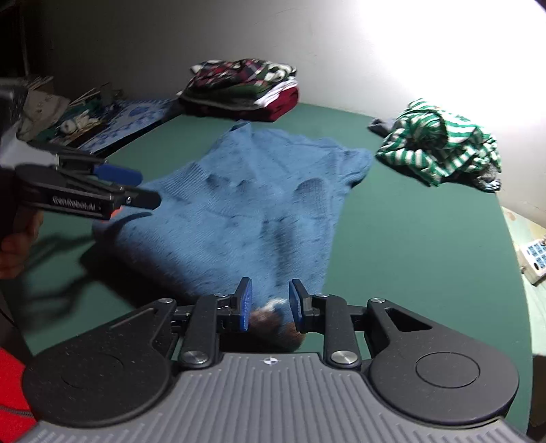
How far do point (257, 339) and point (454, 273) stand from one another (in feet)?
0.766

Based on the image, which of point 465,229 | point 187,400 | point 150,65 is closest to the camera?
point 187,400

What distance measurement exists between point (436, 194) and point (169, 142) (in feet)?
1.662

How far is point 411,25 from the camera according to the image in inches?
16.19

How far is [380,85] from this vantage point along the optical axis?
0.553m

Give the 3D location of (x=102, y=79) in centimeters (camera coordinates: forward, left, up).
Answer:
(91.7, 85.5, 72.0)

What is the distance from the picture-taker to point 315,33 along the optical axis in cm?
53.2

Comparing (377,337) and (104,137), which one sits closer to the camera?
(377,337)

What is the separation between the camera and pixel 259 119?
21.48 inches

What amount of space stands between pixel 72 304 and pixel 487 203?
639 mm

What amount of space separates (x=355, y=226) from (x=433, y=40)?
0.552m

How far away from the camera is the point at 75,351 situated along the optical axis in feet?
0.151

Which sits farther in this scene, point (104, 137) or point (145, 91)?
point (145, 91)

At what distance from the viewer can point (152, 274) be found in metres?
0.190

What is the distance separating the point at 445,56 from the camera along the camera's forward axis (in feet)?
1.372

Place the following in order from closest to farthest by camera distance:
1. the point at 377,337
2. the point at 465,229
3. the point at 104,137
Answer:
the point at 377,337 < the point at 465,229 < the point at 104,137

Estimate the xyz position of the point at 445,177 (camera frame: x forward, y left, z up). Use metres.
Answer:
(0.391, -0.324, 0.084)

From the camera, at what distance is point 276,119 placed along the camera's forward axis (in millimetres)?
565

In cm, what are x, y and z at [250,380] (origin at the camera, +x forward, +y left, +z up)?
(4.8, 0.5, -3.5)

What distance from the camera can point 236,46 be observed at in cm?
63.5

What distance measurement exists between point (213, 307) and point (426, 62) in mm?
698

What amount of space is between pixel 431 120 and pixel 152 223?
43.7 cm

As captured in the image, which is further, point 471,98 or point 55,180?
point 471,98
